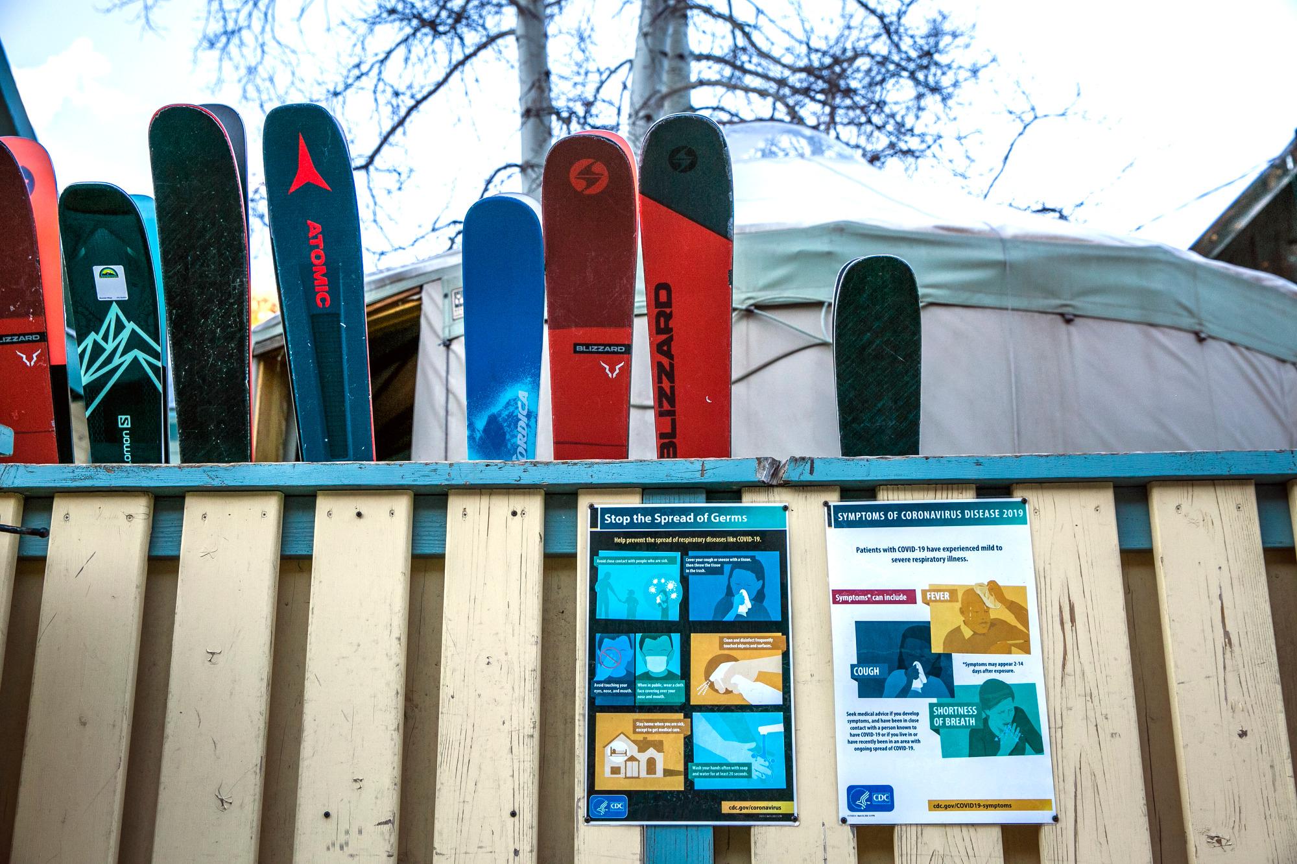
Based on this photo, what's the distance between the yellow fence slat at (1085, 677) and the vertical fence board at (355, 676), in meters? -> 0.87
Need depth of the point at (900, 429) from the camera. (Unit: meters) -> 2.14
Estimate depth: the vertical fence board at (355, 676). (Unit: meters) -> 1.57
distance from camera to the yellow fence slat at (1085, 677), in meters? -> 1.53
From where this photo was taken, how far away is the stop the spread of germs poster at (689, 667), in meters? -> 1.55
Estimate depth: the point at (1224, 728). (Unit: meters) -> 1.50
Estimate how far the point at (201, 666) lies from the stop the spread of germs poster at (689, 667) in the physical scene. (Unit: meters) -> 0.60
